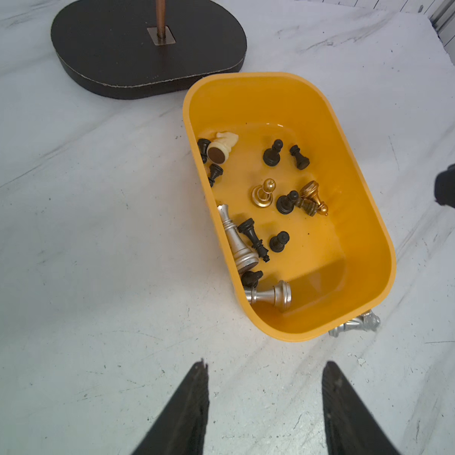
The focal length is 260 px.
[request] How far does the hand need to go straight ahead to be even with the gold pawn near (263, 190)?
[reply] around 7.8 in
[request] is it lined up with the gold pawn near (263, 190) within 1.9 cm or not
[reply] yes
